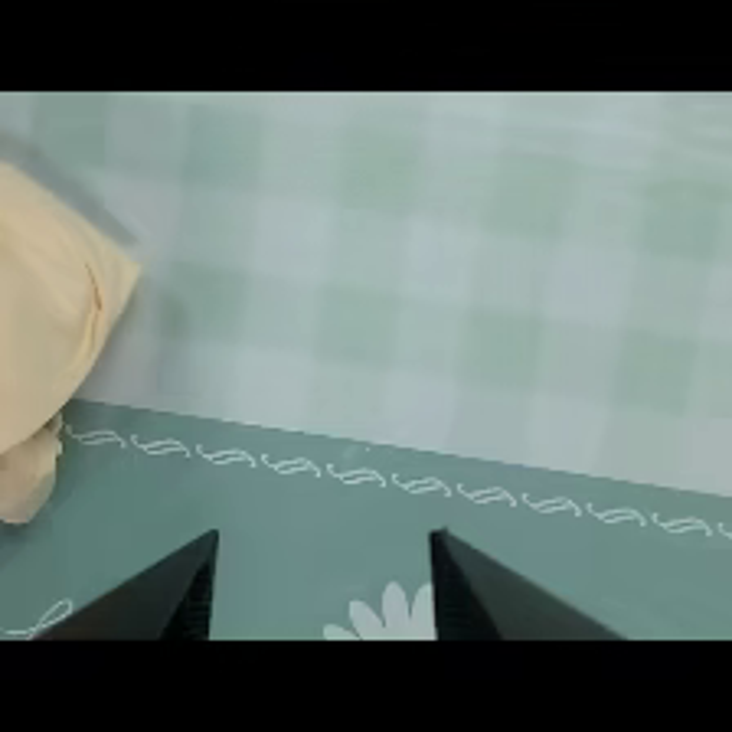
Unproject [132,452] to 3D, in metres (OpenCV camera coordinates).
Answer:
(-0.102, 0.025, 0.413)

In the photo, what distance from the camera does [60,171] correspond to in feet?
1.295

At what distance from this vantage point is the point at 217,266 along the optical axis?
1.313 ft

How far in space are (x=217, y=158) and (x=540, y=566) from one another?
0.285 m

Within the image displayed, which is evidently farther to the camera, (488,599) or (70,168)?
(70,168)

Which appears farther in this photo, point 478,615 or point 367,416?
point 367,416

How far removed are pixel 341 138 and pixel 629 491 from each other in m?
0.248

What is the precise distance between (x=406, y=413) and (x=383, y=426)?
14 millimetres

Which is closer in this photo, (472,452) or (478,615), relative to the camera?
(478,615)

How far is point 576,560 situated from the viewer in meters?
0.421

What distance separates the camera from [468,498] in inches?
16.47

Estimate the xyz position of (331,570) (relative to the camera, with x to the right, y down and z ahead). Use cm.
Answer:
(0.8, 9.2, 42.0)

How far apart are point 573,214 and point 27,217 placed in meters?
0.284

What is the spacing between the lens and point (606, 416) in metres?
0.411

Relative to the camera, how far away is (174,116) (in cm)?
39.2

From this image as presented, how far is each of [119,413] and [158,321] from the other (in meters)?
0.055

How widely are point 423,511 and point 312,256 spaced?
0.502 ft

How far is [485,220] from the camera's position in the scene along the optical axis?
1.305ft

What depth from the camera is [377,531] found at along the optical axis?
41.7cm

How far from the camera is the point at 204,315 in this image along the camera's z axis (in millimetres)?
403

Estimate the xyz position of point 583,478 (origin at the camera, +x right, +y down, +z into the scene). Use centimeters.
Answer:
(14.8, 4.0, 41.7)
